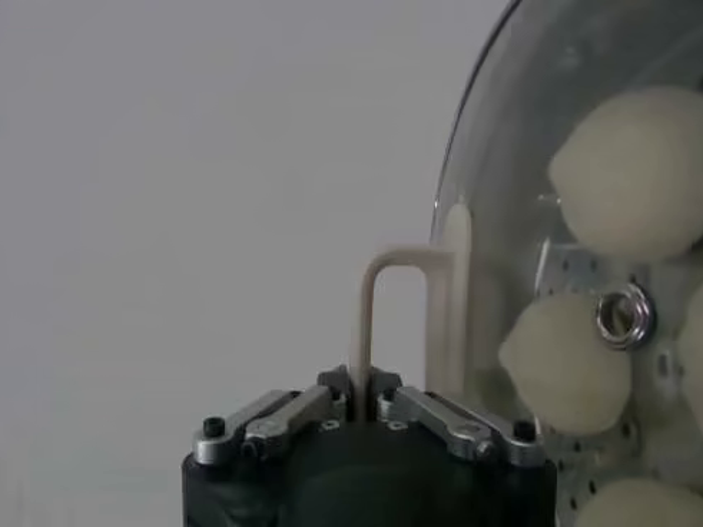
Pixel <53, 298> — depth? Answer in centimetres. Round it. 46
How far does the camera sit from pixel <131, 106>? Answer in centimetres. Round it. 48
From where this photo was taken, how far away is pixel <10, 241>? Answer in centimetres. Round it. 46
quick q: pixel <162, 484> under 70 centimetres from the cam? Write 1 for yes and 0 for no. 1
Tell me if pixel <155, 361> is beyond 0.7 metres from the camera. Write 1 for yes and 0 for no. 0
